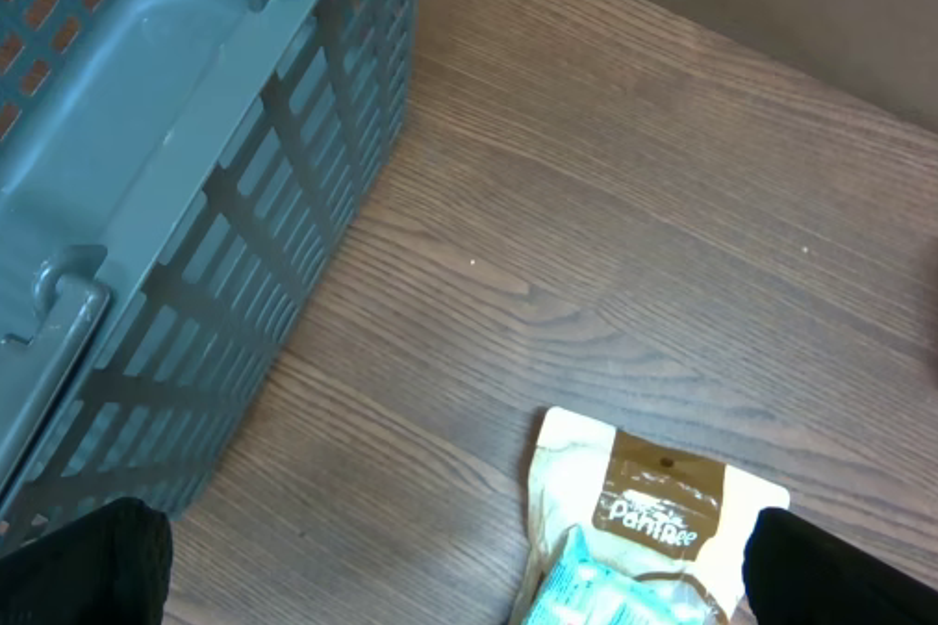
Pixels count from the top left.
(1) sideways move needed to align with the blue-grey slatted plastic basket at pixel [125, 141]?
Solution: Left by 23.3 cm
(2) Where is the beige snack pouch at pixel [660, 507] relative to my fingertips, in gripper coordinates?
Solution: Right by 12.4 cm, down by 18.2 cm, forward by 20.0 cm
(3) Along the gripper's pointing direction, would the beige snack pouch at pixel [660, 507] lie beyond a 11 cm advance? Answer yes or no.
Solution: Yes
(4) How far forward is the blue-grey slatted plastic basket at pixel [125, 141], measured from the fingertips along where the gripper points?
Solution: ~36.9 cm
